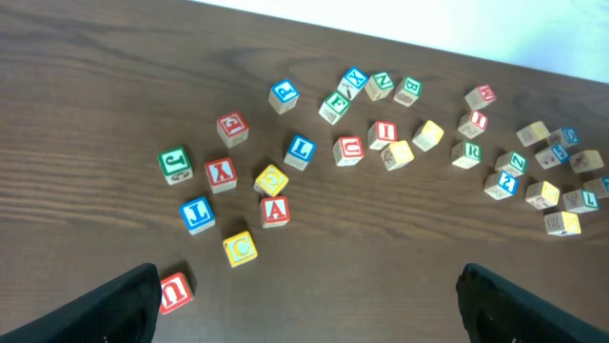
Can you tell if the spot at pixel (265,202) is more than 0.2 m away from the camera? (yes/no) yes
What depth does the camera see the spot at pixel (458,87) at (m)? 0.550 m
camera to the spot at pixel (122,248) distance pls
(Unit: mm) 336 mm
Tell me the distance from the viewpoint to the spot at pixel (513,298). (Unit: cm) 7.1 cm
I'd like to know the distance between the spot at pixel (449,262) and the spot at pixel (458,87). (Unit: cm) 31.1 cm
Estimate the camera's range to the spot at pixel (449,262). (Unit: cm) 42.8 cm
